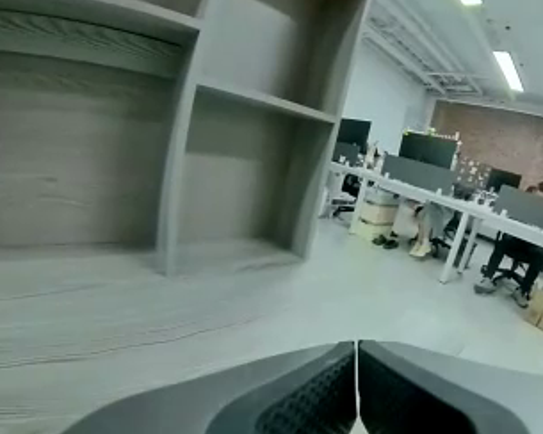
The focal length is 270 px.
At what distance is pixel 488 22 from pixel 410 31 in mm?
1005

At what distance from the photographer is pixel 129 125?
0.412 meters

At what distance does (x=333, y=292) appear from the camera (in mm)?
424

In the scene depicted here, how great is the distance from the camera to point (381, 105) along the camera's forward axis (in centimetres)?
390.5

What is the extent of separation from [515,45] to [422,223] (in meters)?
2.588

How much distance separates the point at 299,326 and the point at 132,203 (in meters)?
0.335

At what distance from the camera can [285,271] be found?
47.5 cm

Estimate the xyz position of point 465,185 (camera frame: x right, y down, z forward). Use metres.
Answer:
(1.730, -0.286, 1.999)

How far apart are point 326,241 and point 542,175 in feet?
11.927

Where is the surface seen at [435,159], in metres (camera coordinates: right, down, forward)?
(1.496, -0.551, 2.148)

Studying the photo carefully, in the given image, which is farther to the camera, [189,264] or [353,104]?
[353,104]

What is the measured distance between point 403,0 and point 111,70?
3.195 metres

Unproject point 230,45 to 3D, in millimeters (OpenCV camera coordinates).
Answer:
(-84, -296, 434)

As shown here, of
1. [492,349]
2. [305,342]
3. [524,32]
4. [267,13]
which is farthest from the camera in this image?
[524,32]

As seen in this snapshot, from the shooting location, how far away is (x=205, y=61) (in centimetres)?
42.7

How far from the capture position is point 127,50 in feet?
1.187

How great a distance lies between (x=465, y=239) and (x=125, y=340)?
317.3 cm

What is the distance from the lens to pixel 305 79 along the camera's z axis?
520 mm

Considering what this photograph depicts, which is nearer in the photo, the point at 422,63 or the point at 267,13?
the point at 267,13

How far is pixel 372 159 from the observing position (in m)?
2.856

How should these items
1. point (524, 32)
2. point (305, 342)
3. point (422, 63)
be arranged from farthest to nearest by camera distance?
point (422, 63) > point (524, 32) > point (305, 342)

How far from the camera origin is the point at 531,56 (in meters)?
2.013
